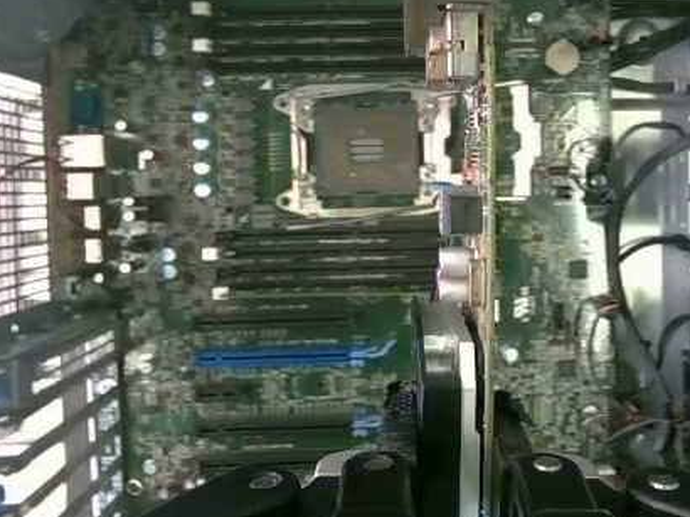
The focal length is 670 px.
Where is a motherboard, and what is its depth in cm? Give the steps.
Pixel: (268, 248)
Opposite edges: (86, 253), (601, 235)
Size in the image = √((601 − 86)² + (253 − 235)²) = 515 px
Actual size ≈ 29.1 cm
Depth = focal length × actual size / size in the image = 670 × 29.1 / 515 = 37.9 cm
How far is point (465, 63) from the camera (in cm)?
13.7
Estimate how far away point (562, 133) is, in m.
0.385
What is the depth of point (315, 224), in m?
0.377
